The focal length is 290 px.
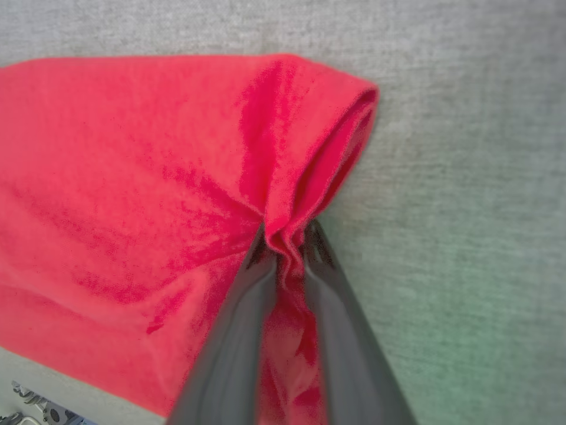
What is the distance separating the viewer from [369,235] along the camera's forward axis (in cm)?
8.5

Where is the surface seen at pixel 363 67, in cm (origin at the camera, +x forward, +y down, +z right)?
(7.7, -3.9, 2.2)

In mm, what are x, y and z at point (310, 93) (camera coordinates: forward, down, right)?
(78, -32, 8)

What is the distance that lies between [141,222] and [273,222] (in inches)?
2.25

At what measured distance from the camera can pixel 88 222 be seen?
118 millimetres

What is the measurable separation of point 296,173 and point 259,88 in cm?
2.7

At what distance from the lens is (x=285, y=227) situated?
8.3cm

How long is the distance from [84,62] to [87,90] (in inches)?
0.41

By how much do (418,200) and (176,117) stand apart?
0.08 meters

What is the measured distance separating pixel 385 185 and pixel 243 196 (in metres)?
0.04

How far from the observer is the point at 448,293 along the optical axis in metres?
0.08

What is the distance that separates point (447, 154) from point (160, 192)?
9.3cm

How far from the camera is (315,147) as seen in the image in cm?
7.7

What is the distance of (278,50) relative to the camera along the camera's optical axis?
0.269 ft

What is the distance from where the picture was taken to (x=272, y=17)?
82mm

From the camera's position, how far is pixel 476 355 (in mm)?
82

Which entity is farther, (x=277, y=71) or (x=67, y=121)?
(x=67, y=121)

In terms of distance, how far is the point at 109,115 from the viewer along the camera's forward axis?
0.10 m

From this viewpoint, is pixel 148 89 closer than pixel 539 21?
No

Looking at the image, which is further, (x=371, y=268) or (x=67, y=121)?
(x=67, y=121)

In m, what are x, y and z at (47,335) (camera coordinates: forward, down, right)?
(0.151, 0.066, -0.127)
